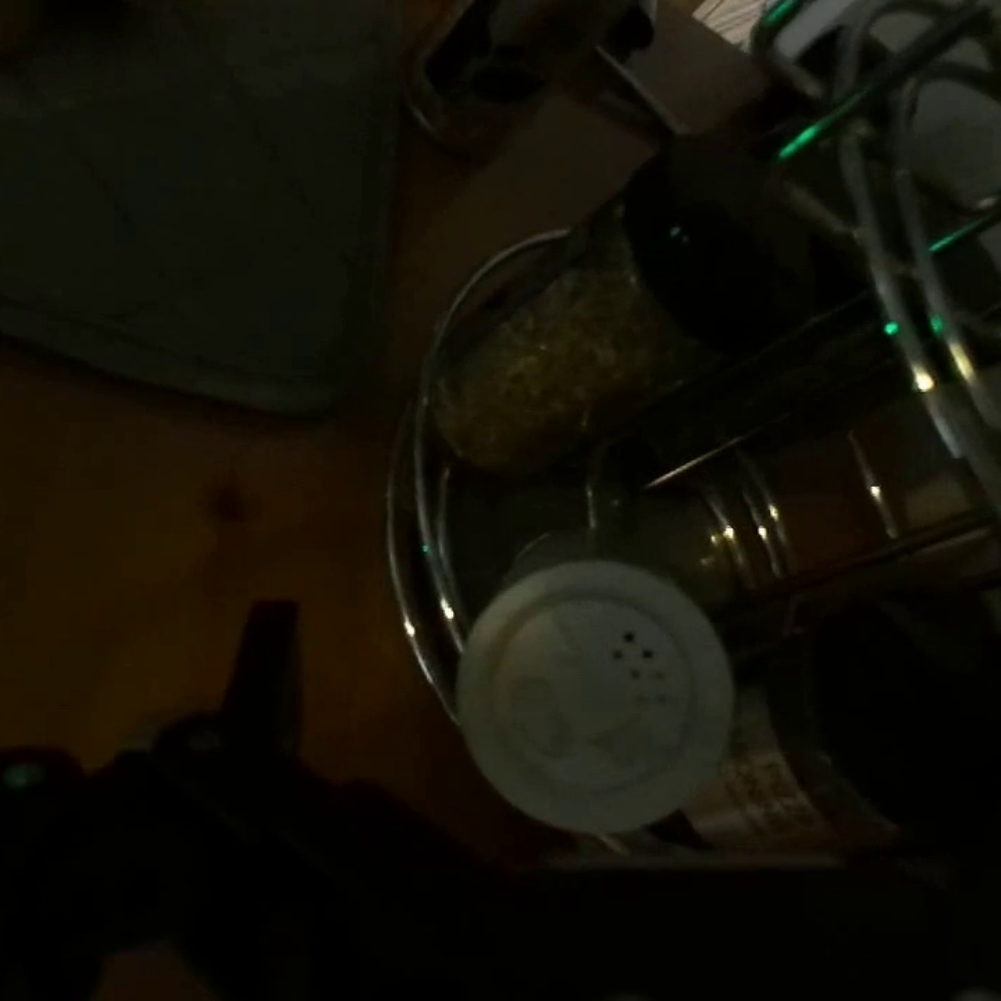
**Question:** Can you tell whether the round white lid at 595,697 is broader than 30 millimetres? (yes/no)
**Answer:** yes

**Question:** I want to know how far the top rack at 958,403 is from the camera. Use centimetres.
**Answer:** 14.2 centimetres

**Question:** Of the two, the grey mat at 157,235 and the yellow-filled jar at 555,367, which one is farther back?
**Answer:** the grey mat

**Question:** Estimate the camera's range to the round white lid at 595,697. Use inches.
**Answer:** 6.8 inches

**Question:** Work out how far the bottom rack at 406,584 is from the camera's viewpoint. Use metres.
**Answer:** 0.238 metres

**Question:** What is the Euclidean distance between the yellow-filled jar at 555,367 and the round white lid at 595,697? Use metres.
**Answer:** 0.075 metres

